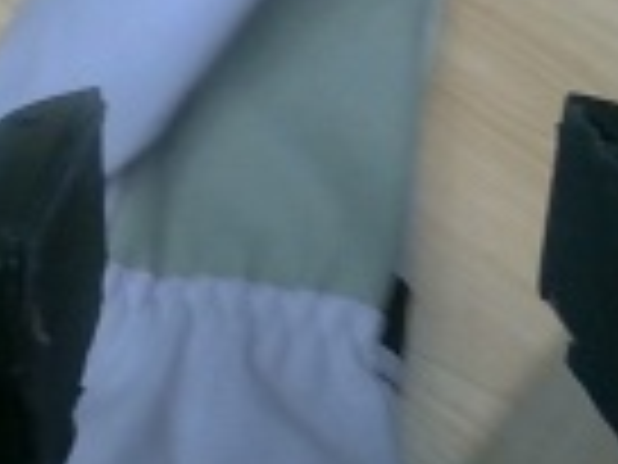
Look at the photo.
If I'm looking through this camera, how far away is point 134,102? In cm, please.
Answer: 20 cm
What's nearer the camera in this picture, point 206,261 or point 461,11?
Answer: point 206,261
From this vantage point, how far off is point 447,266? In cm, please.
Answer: 23 cm
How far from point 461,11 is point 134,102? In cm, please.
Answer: 11 cm
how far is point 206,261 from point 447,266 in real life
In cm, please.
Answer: 6 cm
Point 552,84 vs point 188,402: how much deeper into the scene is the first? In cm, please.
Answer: 8 cm
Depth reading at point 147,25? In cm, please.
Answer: 20 cm
